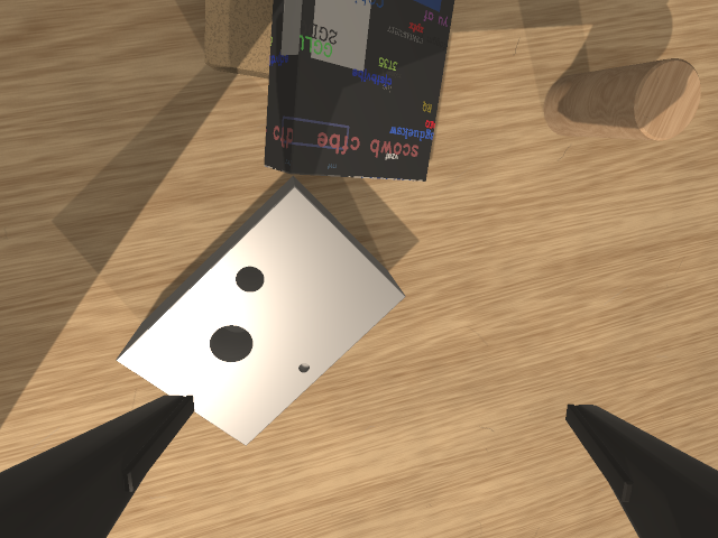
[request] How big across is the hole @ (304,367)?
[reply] about 0.6 cm
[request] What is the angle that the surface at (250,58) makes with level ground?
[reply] about 0°
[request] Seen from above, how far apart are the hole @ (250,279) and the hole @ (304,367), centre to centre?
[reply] about 5.6 cm
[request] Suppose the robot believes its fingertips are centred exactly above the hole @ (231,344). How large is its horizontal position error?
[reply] about 6.2 cm
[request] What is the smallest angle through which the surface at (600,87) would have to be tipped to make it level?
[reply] about 90°
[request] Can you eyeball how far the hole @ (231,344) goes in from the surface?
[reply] about 3.4 cm
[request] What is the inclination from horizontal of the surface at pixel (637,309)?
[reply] about 0°
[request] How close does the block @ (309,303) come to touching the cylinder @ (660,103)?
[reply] about 12.9 cm
